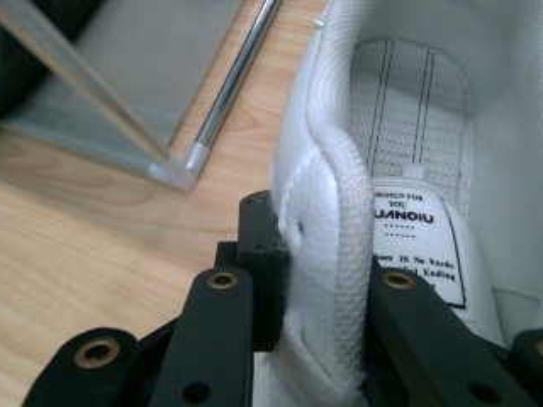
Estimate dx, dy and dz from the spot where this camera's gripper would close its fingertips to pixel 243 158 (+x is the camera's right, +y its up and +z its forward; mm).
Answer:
(-21, 33, 104)

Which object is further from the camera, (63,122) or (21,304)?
(63,122)

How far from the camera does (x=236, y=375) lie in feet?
0.163

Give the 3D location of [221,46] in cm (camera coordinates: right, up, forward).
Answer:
(-3.4, 10.5, 24.5)

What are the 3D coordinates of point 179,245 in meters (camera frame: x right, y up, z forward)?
(-0.052, -0.023, 0.206)

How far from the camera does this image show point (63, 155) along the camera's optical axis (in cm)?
24.9

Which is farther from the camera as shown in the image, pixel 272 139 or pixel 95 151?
pixel 95 151

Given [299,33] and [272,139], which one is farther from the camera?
[299,33]

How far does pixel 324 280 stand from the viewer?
7.2 cm

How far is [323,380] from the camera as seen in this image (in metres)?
0.074

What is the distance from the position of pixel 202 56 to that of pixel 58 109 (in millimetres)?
112

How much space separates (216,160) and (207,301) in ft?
0.530

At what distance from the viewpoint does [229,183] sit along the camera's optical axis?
212 mm

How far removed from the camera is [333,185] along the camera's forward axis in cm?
7.3

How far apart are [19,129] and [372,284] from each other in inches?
11.08

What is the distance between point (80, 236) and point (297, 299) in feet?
0.620

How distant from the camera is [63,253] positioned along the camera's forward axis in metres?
0.221

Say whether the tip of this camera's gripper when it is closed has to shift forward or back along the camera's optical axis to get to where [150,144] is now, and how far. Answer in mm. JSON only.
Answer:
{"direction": "forward", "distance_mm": 58}

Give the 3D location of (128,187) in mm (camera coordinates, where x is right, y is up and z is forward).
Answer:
(-90, 10, 227)

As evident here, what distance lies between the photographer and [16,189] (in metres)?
0.248

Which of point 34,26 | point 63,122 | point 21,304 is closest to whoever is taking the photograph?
point 34,26

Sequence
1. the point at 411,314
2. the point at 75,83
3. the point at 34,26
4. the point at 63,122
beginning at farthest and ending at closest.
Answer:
the point at 63,122 > the point at 75,83 > the point at 34,26 > the point at 411,314

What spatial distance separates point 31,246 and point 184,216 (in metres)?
0.106

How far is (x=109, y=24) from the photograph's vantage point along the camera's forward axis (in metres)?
0.278

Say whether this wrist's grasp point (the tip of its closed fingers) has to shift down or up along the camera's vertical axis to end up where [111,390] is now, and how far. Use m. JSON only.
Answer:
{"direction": "down", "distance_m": 0.019}

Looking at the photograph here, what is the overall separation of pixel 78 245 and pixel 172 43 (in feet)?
0.494

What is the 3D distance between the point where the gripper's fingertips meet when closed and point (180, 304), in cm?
10.8
